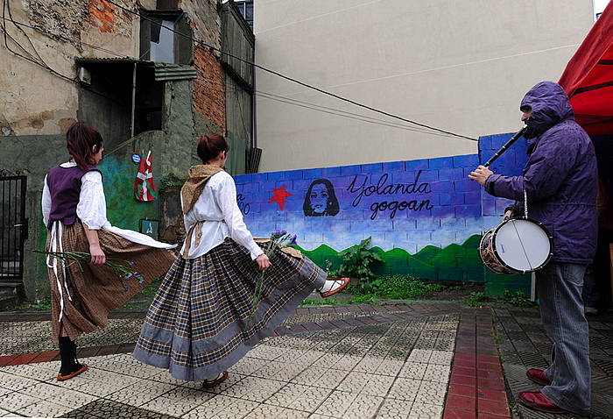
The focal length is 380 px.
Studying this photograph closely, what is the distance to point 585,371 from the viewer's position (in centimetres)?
193

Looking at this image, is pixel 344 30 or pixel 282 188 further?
pixel 344 30

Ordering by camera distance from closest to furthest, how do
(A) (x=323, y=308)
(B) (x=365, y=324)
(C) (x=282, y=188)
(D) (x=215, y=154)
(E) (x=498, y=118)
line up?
(D) (x=215, y=154) → (B) (x=365, y=324) → (A) (x=323, y=308) → (C) (x=282, y=188) → (E) (x=498, y=118)

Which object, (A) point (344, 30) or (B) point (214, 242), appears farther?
(A) point (344, 30)

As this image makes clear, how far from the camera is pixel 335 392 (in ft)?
7.45

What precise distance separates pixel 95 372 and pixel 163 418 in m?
0.97

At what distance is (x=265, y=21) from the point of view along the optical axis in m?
14.2

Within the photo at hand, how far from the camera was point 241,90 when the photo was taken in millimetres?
13117

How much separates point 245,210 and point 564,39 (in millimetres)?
9760

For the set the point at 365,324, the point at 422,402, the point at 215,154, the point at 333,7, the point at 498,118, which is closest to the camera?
the point at 422,402

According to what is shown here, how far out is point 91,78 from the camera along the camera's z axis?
28.3ft

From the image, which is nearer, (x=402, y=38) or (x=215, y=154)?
(x=215, y=154)

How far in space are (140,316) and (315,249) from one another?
352 centimetres

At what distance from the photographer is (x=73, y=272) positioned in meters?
2.56

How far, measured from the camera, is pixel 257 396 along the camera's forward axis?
2229mm

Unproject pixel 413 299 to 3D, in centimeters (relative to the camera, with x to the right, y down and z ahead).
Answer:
(155, 129, 546)

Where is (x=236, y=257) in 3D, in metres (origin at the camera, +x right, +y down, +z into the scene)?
(-0.43, 0.29, 2.34)

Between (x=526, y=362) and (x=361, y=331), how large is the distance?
4.70 feet

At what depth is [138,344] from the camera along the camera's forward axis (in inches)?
89.9

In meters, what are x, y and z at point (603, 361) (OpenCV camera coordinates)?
(2.16, 1.10, 2.75)

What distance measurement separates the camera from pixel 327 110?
506 inches

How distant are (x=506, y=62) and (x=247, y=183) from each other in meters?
8.34

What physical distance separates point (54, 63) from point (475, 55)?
10.8 m
